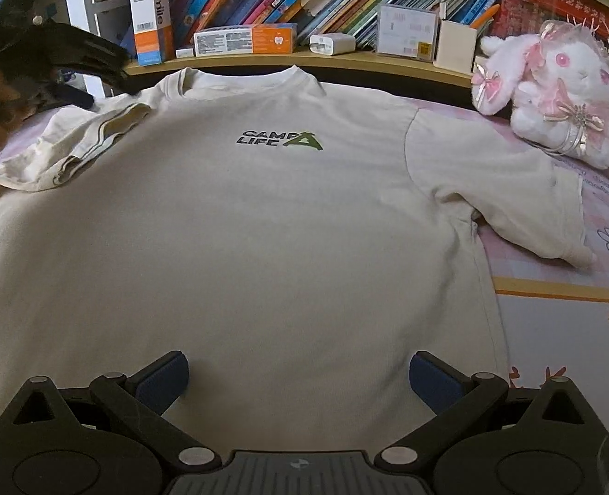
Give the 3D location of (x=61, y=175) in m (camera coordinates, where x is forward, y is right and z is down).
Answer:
(0.272, -0.237, -0.076)

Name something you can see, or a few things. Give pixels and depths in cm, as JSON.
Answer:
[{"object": "cream T-shirt", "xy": [234, 242], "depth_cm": 20.1}, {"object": "bookshelf", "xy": [308, 60], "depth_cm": 42.2}, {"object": "plush rabbit", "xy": [558, 90], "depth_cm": 28.6}]

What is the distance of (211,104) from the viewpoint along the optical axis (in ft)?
1.21

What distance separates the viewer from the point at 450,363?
0.14m

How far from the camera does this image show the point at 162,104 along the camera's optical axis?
15.13 inches

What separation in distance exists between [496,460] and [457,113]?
42.4cm

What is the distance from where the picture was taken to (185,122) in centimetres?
33.4

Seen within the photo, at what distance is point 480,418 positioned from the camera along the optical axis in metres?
0.06

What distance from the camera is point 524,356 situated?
0.15 meters

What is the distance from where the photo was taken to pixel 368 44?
442mm

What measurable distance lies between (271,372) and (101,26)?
0.60m

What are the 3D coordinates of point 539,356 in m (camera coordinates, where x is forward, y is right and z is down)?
(0.147, 0.127, 0.055)

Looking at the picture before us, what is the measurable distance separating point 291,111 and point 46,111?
489mm

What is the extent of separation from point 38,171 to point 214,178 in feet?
0.70

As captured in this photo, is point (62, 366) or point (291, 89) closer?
point (62, 366)

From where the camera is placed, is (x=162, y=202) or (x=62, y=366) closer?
(x=62, y=366)

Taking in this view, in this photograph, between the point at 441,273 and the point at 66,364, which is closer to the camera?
the point at 66,364

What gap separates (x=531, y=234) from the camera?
0.649 ft
